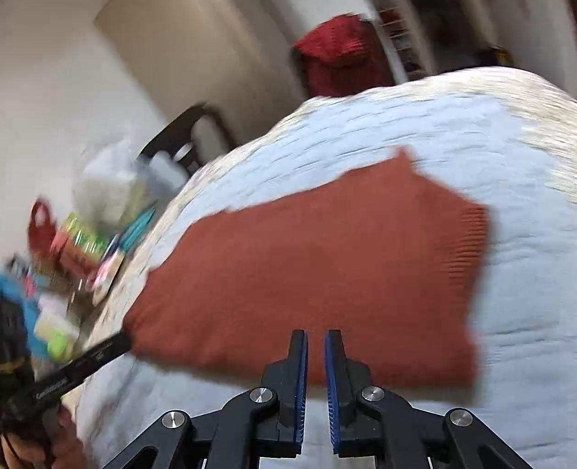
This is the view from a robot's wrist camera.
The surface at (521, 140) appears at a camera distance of 0.182 m.
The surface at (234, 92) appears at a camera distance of 1.076 m.
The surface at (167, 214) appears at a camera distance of 0.630 m.
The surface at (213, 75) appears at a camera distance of 1.039 m.
